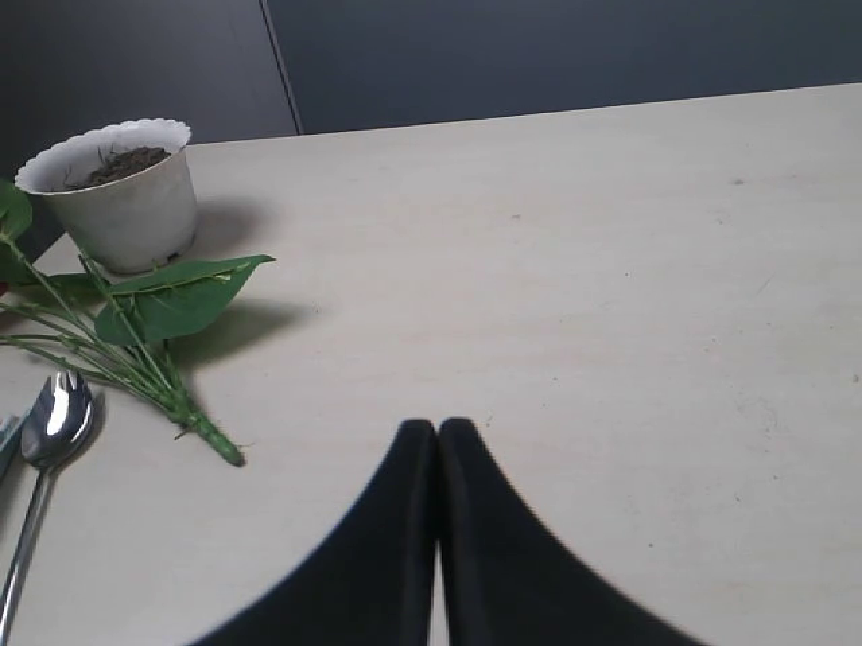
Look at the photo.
Prompt: In gripper-forward terms, how far away is the leafy green stem seen at 162,316 from the tips, in cm?
Response: 29.6 centimeters.

Prompt: How much left-right adjustment before the fingers are lined up with the leafy green stem seen at 162,316, in cm?
Response: Left: 17.3 centimeters.

Prompt: how far the spoon seen at 47,431 from gripper fingers
In cm, please.
Response: 35.0 centimeters.

